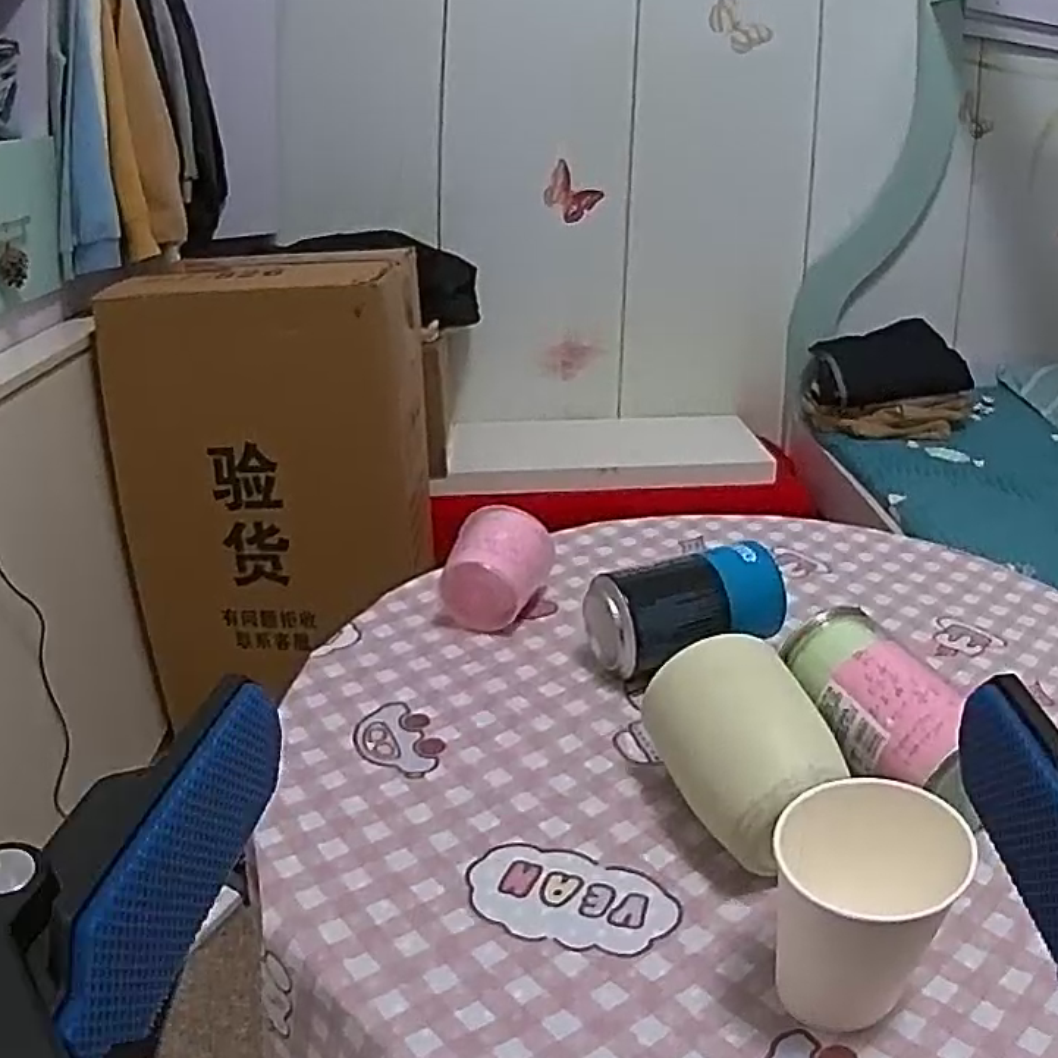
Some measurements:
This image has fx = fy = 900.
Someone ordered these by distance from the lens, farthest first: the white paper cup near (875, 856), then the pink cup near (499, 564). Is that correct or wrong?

wrong

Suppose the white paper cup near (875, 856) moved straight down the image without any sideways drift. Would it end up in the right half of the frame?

yes

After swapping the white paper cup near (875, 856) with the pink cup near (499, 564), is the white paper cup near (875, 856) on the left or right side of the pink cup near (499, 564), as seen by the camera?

left

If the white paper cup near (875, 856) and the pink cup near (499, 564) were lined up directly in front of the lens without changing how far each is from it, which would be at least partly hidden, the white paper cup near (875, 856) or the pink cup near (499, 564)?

the pink cup

